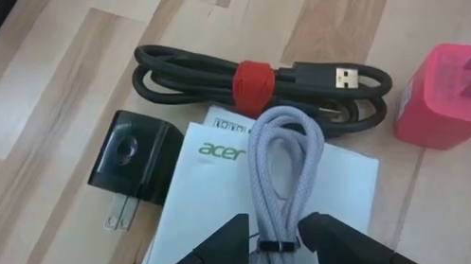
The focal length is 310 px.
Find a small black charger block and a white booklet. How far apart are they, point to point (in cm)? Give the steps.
Small black charger block: at (134, 168), depth: about 13.8 cm
White booklet: at (209, 190), depth: about 13.0 cm
Offset across the image: about 3.7 cm
Depth offset = 13.8 - 13.0 = 0.8 cm
Total distance = sqrt(offset across the image^2 + depth offset^2) = sqrt(3.7^2 + 0.8^2) = 3.8 cm
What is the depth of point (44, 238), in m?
0.168
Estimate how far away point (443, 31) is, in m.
0.175
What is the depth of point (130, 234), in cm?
16.5
